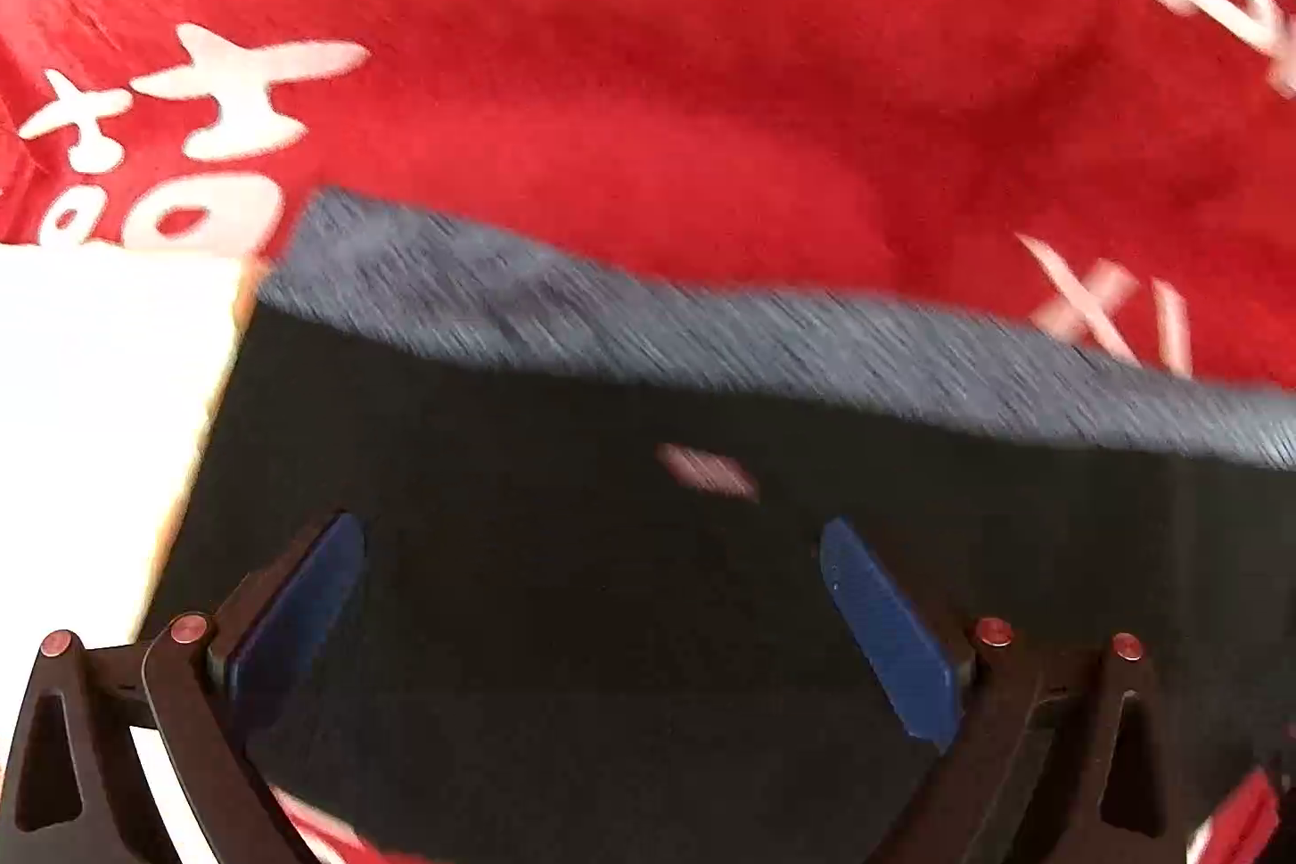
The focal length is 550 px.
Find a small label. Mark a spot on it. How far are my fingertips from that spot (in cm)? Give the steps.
Where the fingertips would meet: pixel (587, 496), depth ~ 13.1 cm
Small label: pixel (709, 469), depth ~ 13.9 cm
Ahead = object depth - fingertip depth = 13.9 - 13.1 = 0.8 cm
Right of the fingertips ~ 3.2 cm
Down from the fingertips ~ -0.4 cm
Straight-line distance = sqrt(ahead**2 + right**2 + down**2) = sqrt(0.8**2 + 3.2**2 + (-0.4)**2) = 3.3 cm
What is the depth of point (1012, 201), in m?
0.179
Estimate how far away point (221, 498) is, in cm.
14.9
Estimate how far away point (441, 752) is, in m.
0.108
